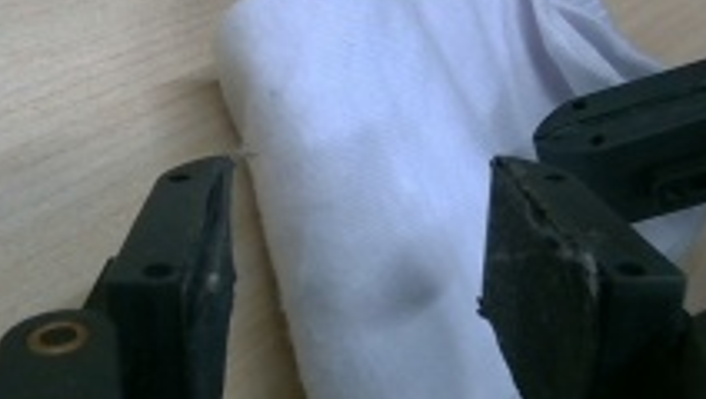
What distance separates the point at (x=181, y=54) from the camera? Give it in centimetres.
13.5 cm

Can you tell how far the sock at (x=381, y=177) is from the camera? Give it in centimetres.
12.2 cm

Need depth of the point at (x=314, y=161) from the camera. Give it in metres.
0.114 m

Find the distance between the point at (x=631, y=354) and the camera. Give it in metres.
0.068 m

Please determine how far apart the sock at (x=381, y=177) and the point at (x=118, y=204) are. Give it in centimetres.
4.4 cm

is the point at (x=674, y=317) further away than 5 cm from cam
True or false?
true

